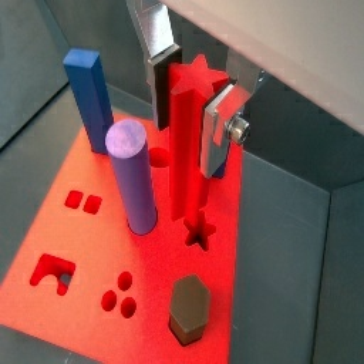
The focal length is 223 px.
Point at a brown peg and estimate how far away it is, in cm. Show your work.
Pixel: (189, 308)
Edges: (169, 309), (208, 309)
Size in pixels = 208 − 169 = 39 px
Physical size ≈ 2.9 cm
Distance from the camera = focal length × physical size / size in pixels = 223 × 2.9 / 39 = 16.6 cm
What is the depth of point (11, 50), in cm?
38.7
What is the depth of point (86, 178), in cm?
28.1
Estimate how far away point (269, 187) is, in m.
0.337
